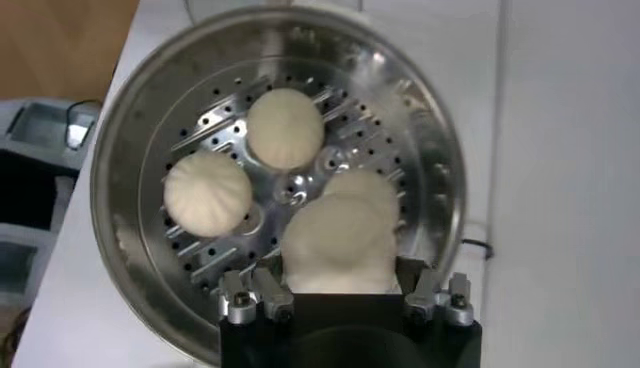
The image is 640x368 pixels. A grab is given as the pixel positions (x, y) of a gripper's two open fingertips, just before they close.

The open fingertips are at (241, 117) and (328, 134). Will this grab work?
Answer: Yes

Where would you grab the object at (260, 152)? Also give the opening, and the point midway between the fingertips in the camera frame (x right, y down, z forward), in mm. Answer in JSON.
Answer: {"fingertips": [[238, 127], [328, 138]], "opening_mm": 90, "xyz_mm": [-39, -54, 330]}

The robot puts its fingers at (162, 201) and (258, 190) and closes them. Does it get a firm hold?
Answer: Yes

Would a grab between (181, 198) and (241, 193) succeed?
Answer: No

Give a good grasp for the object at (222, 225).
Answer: [[174, 231], [245, 161]]

